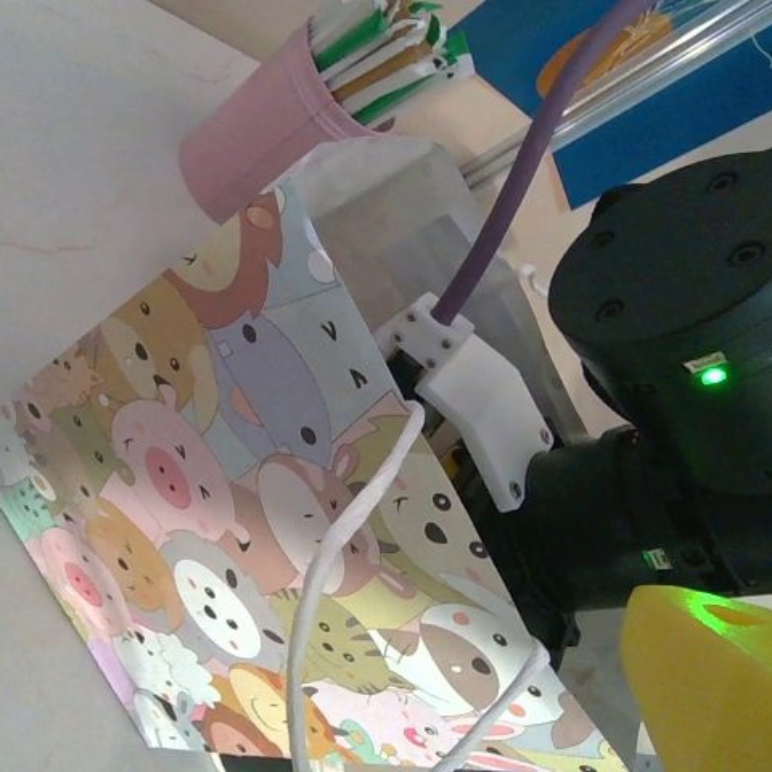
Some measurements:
Q: Gripper-to-pink straw cup alignment offset, please.
a) left by 1 cm, then up by 5 cm
b) left by 1 cm, then down by 5 cm
A: a) left by 1 cm, then up by 5 cm
Q: Sideways, where's the cartoon-print bag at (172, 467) compared to the fingertips?
a) left by 5 cm
b) right by 5 cm
A: a) left by 5 cm
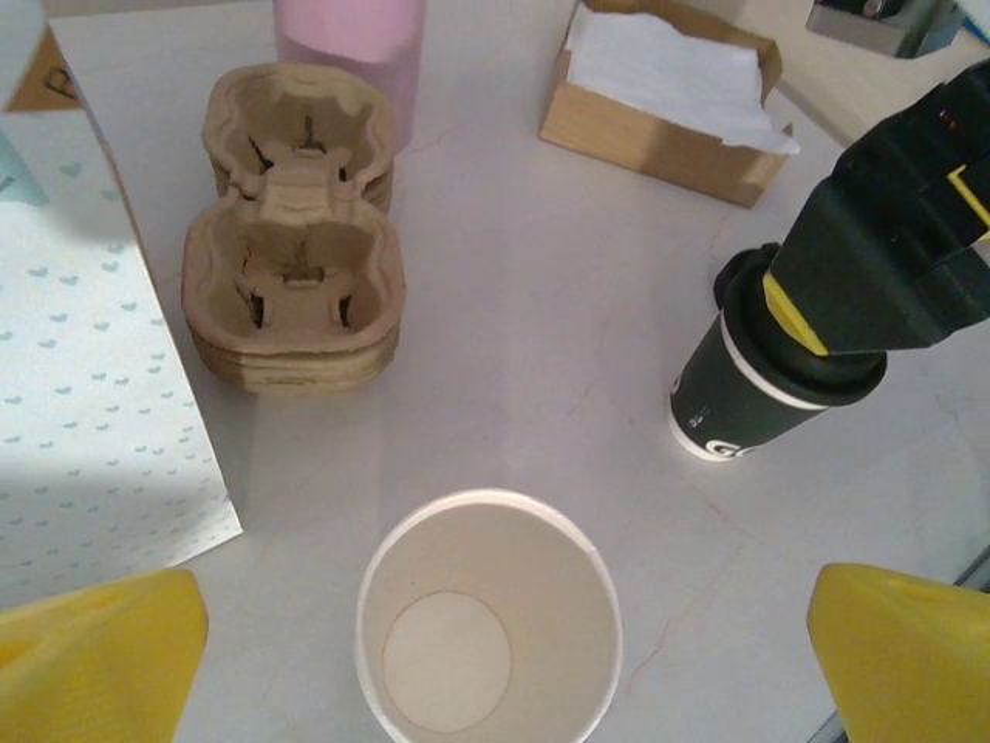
Q: Gripper-to-lidless white cup alignment offset, please.
a) left by 1 cm, then down by 16 cm
b) left by 1 cm, then up by 16 cm
A: a) left by 1 cm, then down by 16 cm
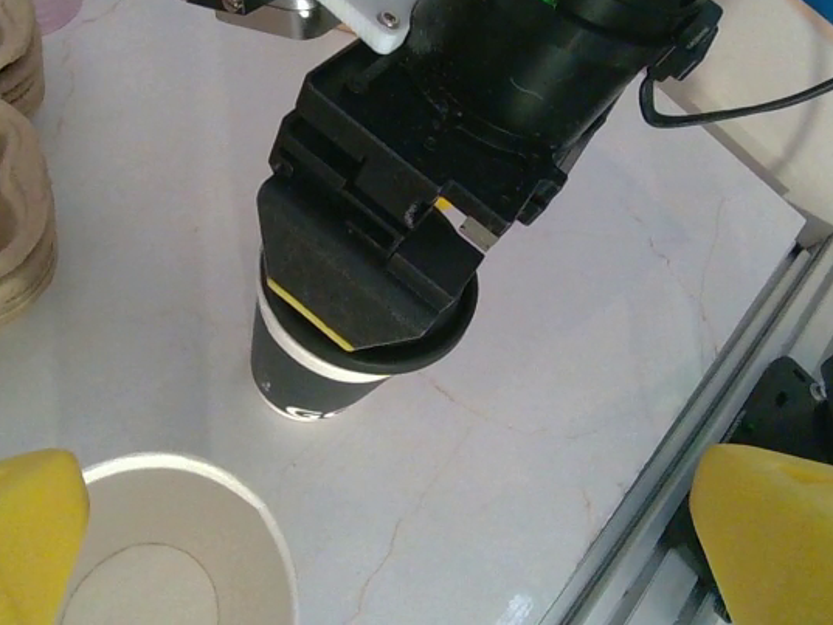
Q: Gripper-to-lidless white cup alignment offset, please.
a) left by 9 cm, then up by 15 cm
b) right by 9 cm, then up by 15 cm
c) right by 9 cm, then down by 15 cm
d) left by 9 cm, then down by 15 cm
A: d) left by 9 cm, then down by 15 cm
